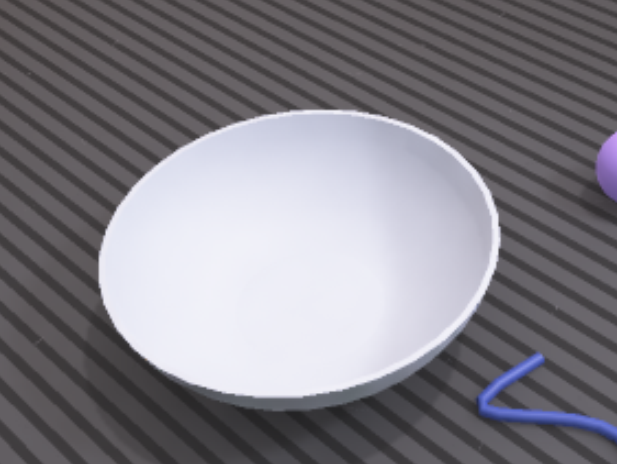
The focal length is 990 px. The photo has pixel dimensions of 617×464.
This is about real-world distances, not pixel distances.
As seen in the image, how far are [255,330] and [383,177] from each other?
10.5cm

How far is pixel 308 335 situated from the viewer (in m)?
0.472

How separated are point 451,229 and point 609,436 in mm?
126

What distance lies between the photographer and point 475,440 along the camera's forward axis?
423 mm

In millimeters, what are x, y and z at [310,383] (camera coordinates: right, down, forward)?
(1, 69, 449)

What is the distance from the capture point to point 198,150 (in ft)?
1.673

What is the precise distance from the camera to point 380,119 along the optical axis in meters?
0.505

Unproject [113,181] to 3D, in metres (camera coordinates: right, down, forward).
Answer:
(-0.111, -0.028, 0.577)

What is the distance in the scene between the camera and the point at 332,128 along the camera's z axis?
517mm

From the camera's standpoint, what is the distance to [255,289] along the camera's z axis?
0.498 metres

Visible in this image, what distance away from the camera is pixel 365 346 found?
0.463 meters

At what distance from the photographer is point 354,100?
0.606 metres

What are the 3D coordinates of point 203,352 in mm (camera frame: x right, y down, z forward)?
(-49, 57, 464)

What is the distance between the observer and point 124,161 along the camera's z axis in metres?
0.589
